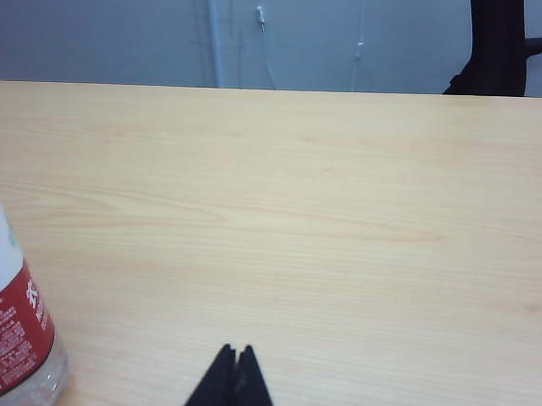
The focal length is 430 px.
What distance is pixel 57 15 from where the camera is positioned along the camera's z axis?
1901 mm

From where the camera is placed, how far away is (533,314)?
29.3cm

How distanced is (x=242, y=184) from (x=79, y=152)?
0.223 meters

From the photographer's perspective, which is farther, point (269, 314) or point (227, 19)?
point (227, 19)

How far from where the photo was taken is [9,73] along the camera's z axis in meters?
2.112

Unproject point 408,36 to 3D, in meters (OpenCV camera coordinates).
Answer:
(0.549, -0.666, 1.699)

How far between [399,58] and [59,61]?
60.63 inches

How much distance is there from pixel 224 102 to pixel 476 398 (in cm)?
53.9

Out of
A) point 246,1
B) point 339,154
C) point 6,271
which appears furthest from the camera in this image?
point 246,1

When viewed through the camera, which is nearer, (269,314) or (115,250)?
(269,314)

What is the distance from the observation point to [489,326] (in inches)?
11.24

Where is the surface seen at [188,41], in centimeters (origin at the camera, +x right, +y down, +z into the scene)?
(-36.1, -71.0, 189.3)

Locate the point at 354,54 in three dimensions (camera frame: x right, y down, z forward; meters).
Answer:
(0.350, -0.622, 1.779)

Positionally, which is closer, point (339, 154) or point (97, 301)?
point (97, 301)

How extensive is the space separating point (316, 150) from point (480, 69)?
3.034ft

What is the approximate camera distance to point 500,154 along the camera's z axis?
489 millimetres

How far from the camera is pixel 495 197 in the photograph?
16.41 inches

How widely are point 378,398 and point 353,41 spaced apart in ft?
5.635

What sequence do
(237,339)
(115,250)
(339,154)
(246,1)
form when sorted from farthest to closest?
(246,1) → (339,154) → (115,250) → (237,339)

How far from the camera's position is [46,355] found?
0.754 feet

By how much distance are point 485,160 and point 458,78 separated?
1072 millimetres

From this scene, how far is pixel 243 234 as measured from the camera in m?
0.380

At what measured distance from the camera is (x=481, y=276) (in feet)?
1.066
